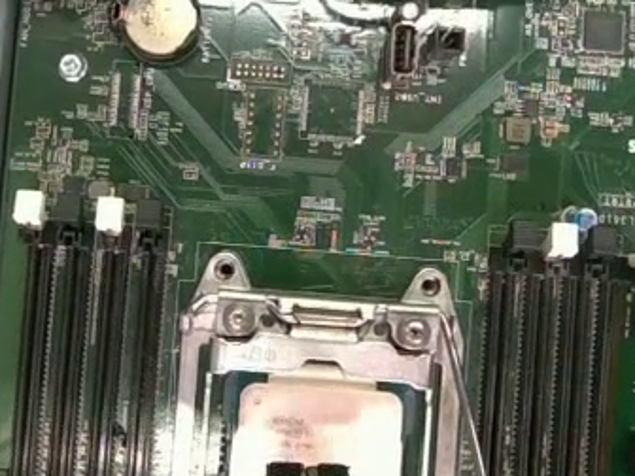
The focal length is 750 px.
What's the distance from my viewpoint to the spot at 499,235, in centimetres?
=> 21
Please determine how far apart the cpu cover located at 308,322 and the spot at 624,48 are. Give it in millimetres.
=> 116
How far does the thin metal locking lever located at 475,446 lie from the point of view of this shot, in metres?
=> 0.21
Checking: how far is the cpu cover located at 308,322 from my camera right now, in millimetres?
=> 199
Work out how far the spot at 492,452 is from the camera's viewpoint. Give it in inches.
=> 8
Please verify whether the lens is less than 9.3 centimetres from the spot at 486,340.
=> No
